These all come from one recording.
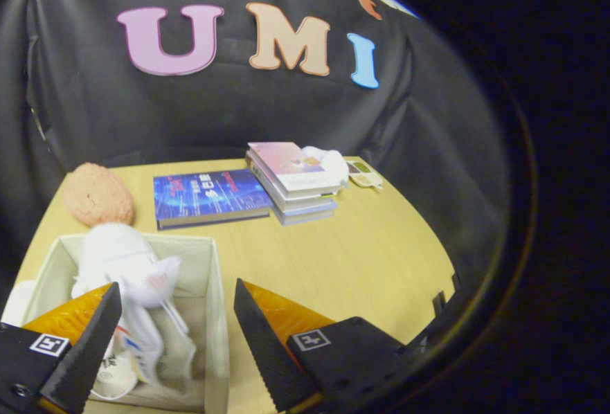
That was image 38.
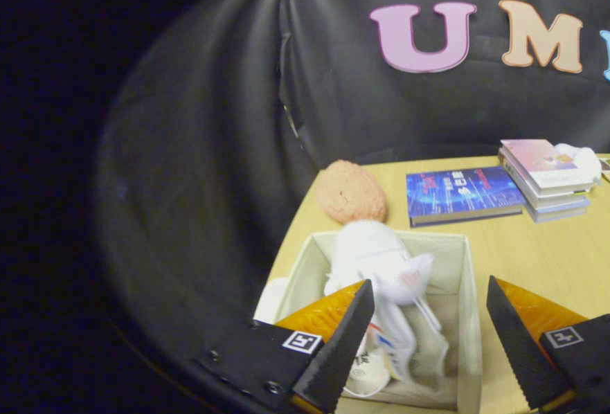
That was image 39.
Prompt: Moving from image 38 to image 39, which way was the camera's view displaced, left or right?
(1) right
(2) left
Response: 2

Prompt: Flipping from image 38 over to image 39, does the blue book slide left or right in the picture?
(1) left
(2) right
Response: 2

